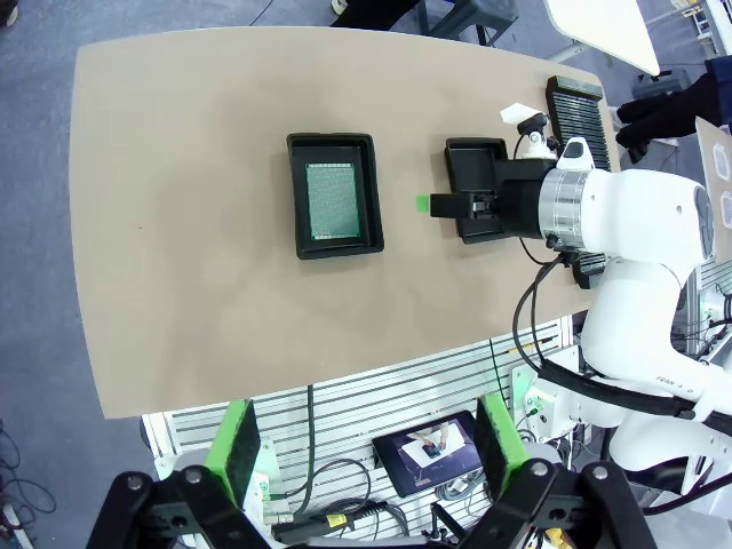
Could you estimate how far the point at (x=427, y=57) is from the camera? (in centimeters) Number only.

69.9

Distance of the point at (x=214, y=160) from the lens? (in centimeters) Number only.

57.1

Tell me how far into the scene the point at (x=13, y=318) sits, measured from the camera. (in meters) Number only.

1.111

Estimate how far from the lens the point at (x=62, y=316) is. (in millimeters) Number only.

1191

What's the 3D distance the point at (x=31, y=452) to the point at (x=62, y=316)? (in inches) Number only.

23.6

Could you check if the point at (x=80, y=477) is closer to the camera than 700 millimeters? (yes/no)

No

